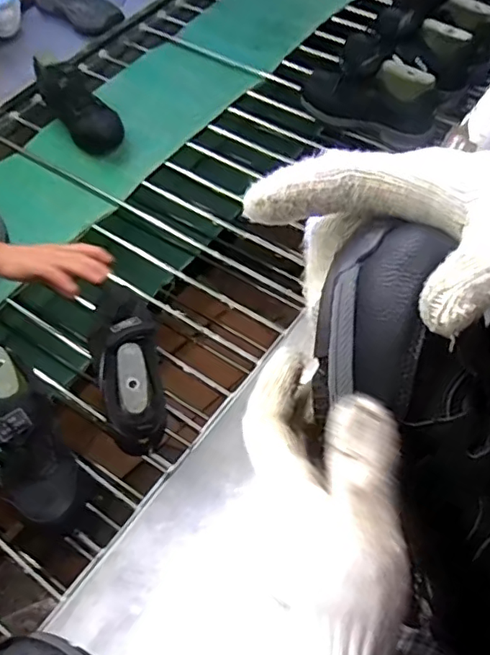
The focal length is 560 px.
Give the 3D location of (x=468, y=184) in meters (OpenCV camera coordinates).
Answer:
(0.105, -0.066, 0.276)

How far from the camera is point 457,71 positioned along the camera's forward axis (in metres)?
1.195

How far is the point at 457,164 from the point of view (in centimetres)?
28.3

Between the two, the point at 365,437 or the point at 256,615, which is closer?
the point at 365,437

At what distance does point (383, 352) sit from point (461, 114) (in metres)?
1.112

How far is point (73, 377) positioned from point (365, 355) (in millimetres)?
1070

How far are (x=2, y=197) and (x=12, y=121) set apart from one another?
0.734ft

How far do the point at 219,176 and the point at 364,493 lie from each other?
995 mm

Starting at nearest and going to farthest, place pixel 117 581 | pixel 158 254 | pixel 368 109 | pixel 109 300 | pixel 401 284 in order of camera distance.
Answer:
pixel 401 284
pixel 117 581
pixel 109 300
pixel 368 109
pixel 158 254

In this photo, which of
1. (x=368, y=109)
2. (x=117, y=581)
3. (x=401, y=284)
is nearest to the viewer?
(x=401, y=284)

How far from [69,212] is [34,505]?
0.618 m

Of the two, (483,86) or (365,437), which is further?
(483,86)

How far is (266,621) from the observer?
2.125 ft

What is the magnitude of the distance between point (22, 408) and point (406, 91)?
0.873 metres

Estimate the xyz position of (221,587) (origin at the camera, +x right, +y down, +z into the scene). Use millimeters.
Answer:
(-29, 321, 660)

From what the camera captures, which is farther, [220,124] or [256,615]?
[220,124]

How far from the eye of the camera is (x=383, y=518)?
0.238 metres

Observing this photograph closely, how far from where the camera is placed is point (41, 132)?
1231mm

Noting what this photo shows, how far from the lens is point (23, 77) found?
1333mm

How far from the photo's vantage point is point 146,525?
0.680 metres

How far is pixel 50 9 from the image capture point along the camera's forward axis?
1.415m

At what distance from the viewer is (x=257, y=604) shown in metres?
0.657

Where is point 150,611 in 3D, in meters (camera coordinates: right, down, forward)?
(-0.111, 0.334, 0.625)
